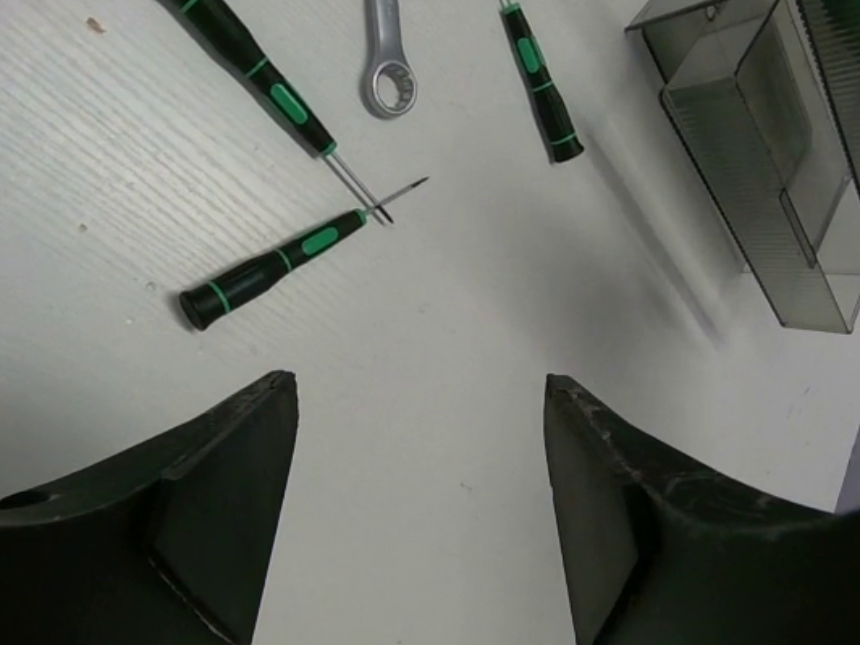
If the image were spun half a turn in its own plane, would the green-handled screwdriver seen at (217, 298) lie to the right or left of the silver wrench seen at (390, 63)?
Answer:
right
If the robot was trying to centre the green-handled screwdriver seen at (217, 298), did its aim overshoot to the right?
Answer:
yes
